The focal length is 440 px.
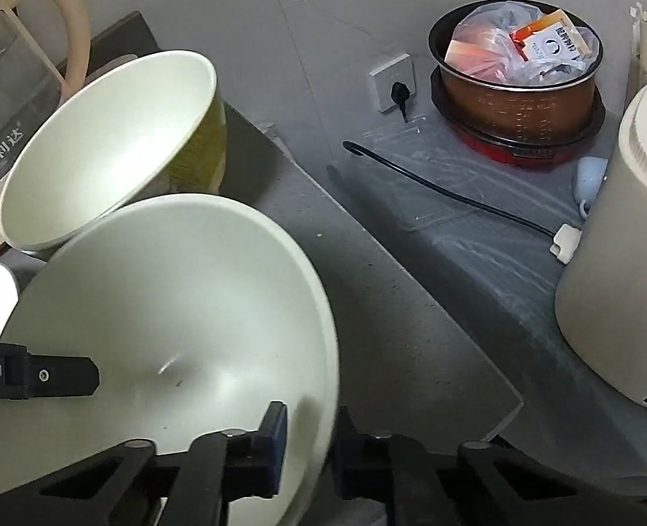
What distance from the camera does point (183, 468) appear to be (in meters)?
0.073

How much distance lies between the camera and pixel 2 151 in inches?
10.27

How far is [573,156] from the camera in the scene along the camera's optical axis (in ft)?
1.648

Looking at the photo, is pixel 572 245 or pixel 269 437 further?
pixel 572 245

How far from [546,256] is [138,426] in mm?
445

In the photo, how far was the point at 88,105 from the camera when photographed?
25.6 centimetres

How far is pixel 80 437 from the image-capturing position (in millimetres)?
153

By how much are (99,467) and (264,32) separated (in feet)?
1.867

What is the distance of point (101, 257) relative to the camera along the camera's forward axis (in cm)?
16.6

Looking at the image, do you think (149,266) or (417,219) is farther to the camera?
(417,219)

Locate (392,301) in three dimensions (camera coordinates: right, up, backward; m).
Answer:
(0.032, -0.018, -0.204)

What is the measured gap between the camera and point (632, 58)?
0.385 metres

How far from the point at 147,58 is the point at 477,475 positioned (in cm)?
28.4

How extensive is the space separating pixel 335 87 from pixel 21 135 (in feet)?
1.595

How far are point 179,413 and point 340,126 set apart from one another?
0.618 m

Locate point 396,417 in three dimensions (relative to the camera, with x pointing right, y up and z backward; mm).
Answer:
(31, -64, -175)

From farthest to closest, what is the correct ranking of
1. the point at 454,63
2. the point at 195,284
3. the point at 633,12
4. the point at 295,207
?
the point at 454,63
the point at 633,12
the point at 295,207
the point at 195,284

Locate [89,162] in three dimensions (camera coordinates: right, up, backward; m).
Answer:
(-0.159, 0.073, -0.268)

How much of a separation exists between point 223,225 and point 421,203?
1.392 feet

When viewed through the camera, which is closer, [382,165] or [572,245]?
[572,245]

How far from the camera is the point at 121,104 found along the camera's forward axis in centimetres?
26.2

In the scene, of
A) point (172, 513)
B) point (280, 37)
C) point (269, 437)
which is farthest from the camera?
point (280, 37)

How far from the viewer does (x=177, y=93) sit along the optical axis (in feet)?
0.824
